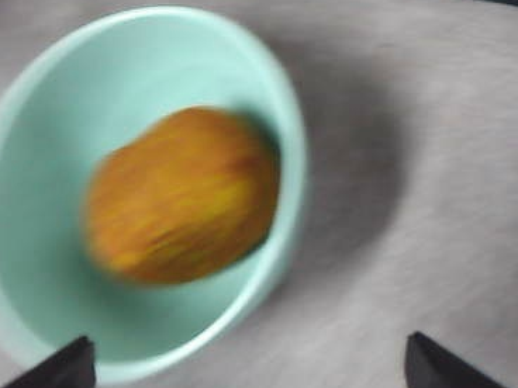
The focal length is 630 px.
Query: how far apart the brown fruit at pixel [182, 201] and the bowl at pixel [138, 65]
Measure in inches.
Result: ~2.6 in
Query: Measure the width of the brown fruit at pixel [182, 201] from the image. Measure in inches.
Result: ~2.8 in
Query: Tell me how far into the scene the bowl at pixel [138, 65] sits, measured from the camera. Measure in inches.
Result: ~9.5 in
